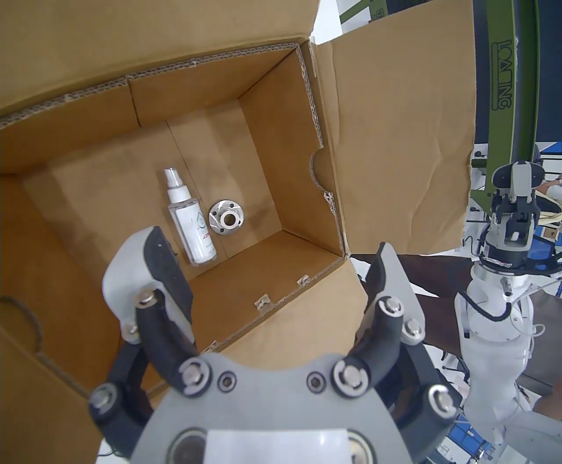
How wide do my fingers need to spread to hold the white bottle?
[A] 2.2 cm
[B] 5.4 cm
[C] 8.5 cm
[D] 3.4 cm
[D] 3.4 cm
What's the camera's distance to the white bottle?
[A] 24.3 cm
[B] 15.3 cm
[A] 24.3 cm
